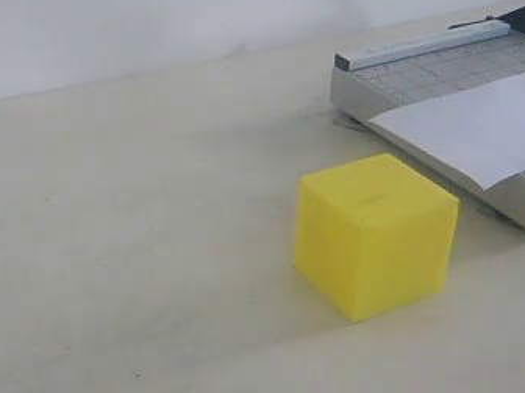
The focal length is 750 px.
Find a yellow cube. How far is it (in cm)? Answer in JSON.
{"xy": [374, 223], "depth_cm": 36.9}
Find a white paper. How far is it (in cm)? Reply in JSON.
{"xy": [499, 130], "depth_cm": 49.8}
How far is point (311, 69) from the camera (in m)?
0.68
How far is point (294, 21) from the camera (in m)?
0.72
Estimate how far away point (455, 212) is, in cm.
39.1
